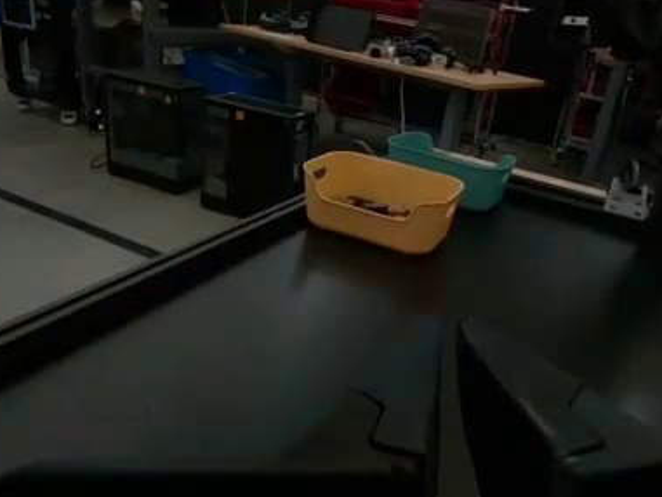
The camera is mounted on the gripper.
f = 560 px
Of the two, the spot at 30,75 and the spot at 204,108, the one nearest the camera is the spot at 204,108.
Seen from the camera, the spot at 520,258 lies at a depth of 0.56 meters.
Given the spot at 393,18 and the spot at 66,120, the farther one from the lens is the spot at 66,120.
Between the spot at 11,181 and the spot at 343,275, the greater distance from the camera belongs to the spot at 11,181.
